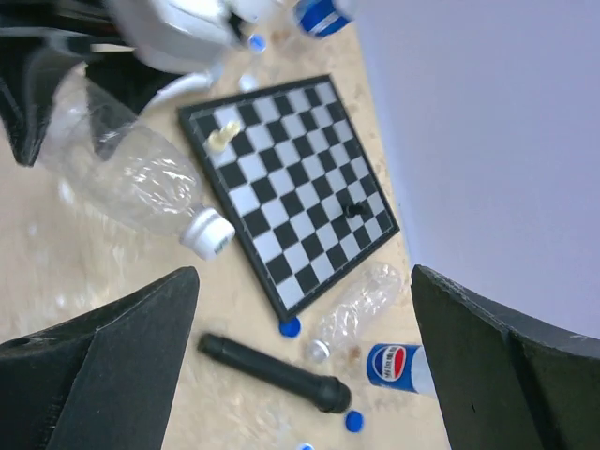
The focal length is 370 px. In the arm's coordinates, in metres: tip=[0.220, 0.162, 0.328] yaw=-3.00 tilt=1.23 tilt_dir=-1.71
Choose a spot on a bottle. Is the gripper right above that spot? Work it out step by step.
Bottle: at (111, 158)
Going straight down, the gripper lands at: (120, 307)
Offset right in the picture ~ -0.058 m
Offset up in the picture ~ 0.082 m
Picture right, in the arm's axes = (cos(yaw), sin(yaw)) = (cos(-3.00), sin(-3.00)) = (-0.990, -0.141)
Picture up, in the arm's axes = (-sin(yaw), cos(yaw)) = (0.141, -0.990)
Move = offset right * picture right + offset up * picture up = -0.058 * (-0.990, -0.141) + 0.082 * (0.141, -0.990) = (0.069, -0.073) m
Goal = tip + move = (0.220, 0.162) + (0.069, -0.073) = (0.289, 0.089) m
Length of the move = sqrt(0.069**2 + (-0.073)**2) = 0.100 m
Lined up (within 0.02 m)? 0.100 >= 0.02, so no
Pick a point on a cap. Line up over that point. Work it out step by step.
Cap: at (209, 232)
Going straight down, the gripper lands at: (120, 307)
Offset right in the picture ~ 0.000 m
Offset up in the picture ~ 0.038 m
Picture right, in the arm's axes = (cos(yaw), sin(yaw)) = (cos(-3.00), sin(-3.00)) = (-0.990, -0.141)
Picture up, in the arm's axes = (-sin(yaw), cos(yaw)) = (0.141, -0.990)
Move = offset right * picture right + offset up * picture up = 0.000 * (-0.990, -0.141) + 0.038 * (0.141, -0.990) = (0.005, -0.038) m
Goal = tip + move = (0.220, 0.162) + (0.005, -0.038) = (0.225, 0.124) m
Length of the move = sqrt(0.005**2 + (-0.038)**2) = 0.038 m
Lined up to begin with (within 0.02 m)? 0.038 >= 0.02, so no
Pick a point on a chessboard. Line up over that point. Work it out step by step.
Chessboard: at (294, 168)
Going straight down, the gripper lands at: (120, 307)
Offset right in the picture ~ 0.212 m
Offset up in the picture ~ 0.214 m
Picture right, in the arm's axes = (cos(yaw), sin(yaw)) = (cos(-3.00), sin(-3.00)) = (-0.990, -0.141)
Picture up, in the arm's axes = (-sin(yaw), cos(yaw)) = (0.141, -0.990)
Move = offset right * picture right + offset up * picture up = 0.212 * (-0.990, -0.141) + 0.214 * (0.141, -0.990) = (-0.180, -0.242) m
Goal = tip + move = (0.220, 0.162) + (-0.180, -0.242) = (0.040, -0.080) m
Length of the move = sqrt((-0.180)**2 + (-0.242)**2) = 0.302 m
Lined up to begin with (within 0.02 m)? 0.302 >= 0.02, so no
